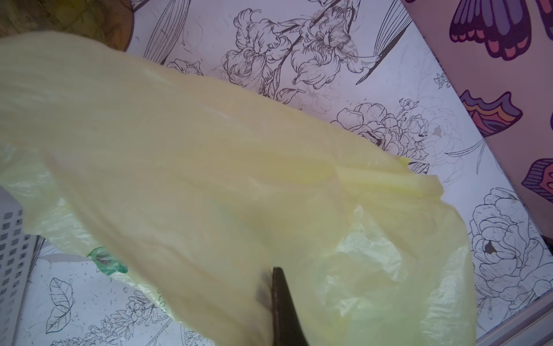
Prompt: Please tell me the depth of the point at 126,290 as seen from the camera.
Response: Approximately 24.8 centimetres

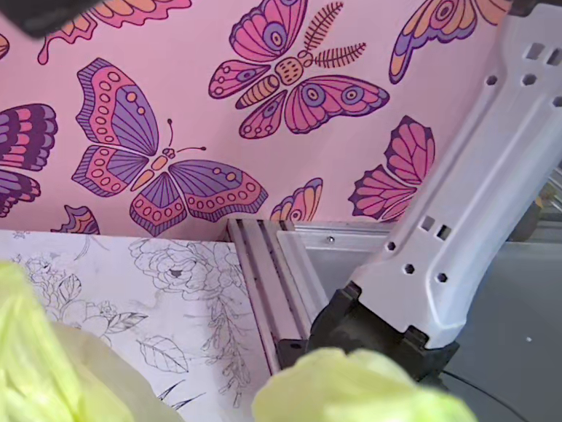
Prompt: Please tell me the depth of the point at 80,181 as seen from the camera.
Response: Approximately 61.6 centimetres

